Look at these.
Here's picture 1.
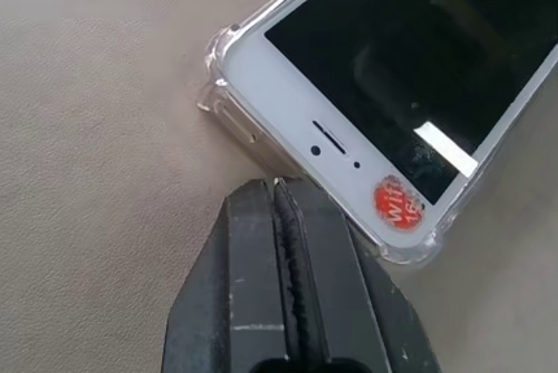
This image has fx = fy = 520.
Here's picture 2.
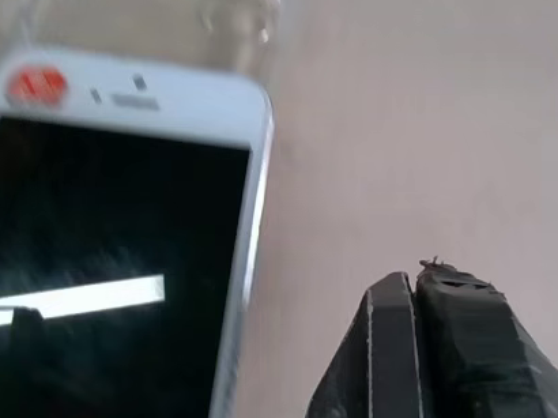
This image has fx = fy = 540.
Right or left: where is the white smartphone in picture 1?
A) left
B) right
B
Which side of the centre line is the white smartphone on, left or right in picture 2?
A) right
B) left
B
